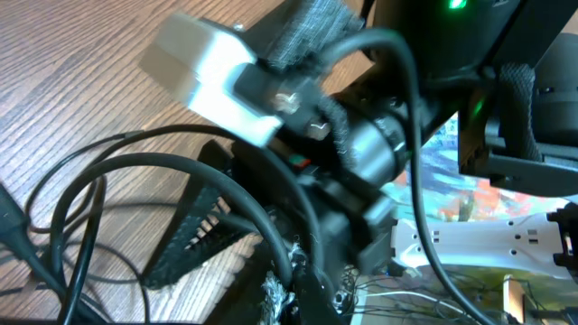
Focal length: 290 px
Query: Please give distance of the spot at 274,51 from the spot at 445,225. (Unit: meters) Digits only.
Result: 0.395
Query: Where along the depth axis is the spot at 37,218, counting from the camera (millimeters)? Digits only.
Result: 318
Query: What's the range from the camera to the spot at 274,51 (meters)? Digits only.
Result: 0.082
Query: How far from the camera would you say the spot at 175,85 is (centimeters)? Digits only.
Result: 8.1
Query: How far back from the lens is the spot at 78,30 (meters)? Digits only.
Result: 0.382
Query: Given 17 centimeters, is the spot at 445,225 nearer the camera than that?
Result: No.
